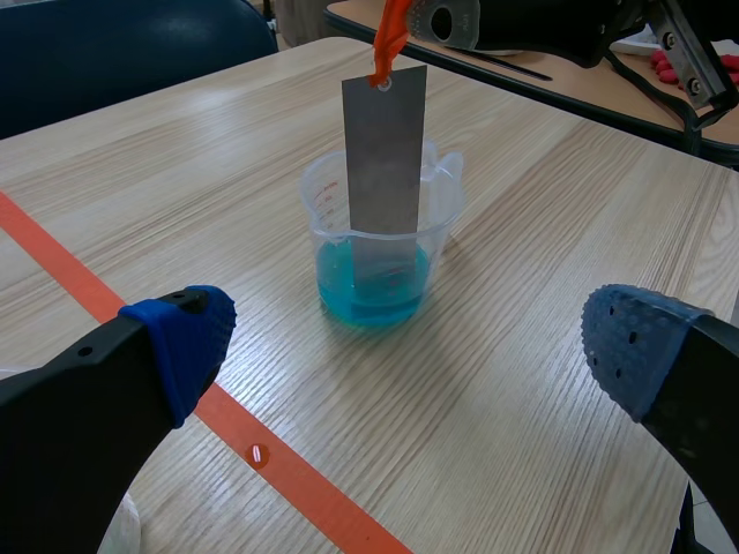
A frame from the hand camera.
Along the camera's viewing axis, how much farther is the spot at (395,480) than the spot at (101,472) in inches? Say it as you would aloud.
six inches
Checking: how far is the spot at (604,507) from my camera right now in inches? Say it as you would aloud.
nine inches
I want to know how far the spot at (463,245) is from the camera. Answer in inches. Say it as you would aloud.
fourteen inches
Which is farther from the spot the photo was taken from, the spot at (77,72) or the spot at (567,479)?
the spot at (77,72)
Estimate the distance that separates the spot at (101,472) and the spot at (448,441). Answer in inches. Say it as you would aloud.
eight inches
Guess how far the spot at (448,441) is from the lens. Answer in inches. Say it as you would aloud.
ten inches
